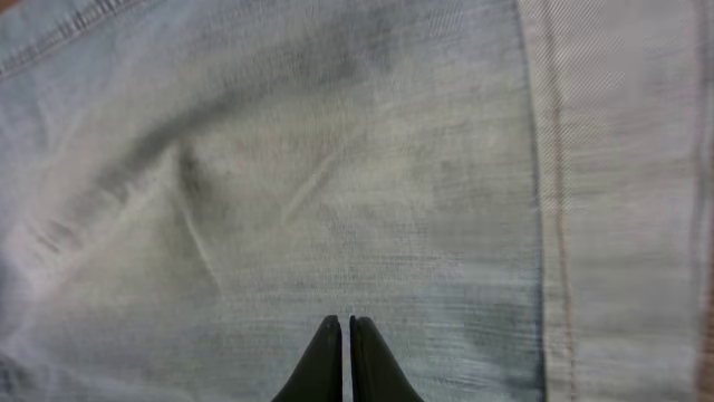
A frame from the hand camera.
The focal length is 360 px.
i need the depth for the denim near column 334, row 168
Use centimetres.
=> Roughly 12.9 centimetres.
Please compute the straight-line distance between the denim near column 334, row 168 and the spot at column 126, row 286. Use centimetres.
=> Roughly 14.5 centimetres.
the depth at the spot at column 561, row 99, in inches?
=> Roughly 3.8 inches.
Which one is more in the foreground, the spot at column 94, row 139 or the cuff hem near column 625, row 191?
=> The cuff hem near column 625, row 191.
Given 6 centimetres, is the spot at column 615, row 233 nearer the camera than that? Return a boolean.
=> False
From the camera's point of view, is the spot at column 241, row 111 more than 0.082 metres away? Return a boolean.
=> True
